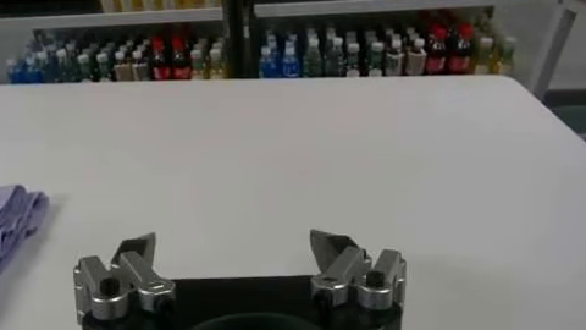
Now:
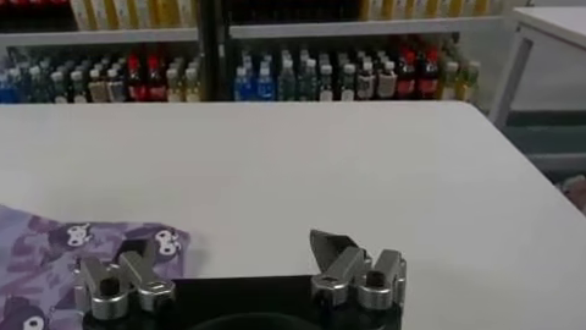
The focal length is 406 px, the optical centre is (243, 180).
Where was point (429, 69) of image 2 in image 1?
[461, 45]
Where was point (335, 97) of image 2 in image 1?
[362, 75]
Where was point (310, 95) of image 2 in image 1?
[336, 75]
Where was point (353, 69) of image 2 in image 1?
[381, 47]
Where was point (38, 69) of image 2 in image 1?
[64, 51]
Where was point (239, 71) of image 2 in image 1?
[264, 51]
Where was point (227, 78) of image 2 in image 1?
[252, 59]
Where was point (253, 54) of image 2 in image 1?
[278, 33]
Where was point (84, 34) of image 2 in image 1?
[109, 16]
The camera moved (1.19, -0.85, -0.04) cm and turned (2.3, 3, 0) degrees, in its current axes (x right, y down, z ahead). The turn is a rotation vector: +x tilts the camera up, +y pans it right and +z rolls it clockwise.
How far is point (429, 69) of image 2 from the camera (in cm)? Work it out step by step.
In image 1: (461, 45)
Lens distortion: small
With the camera's turn undone = (461, 45) rotated by (-2.3, -3, 0) degrees = (432, 66)
Shift in x = 432 - 429 = 3 px, too small to triangulate
Depth ~ 138.7 cm
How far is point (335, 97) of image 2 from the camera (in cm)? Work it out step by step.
In image 1: (362, 75)
Lens distortion: small
With the camera's turn undone = (362, 75) rotated by (-2.3, -3, 0) degrees = (338, 94)
Shift in x = 338 - 335 = 3 px, too small to triangulate
Depth ~ 148.8 cm
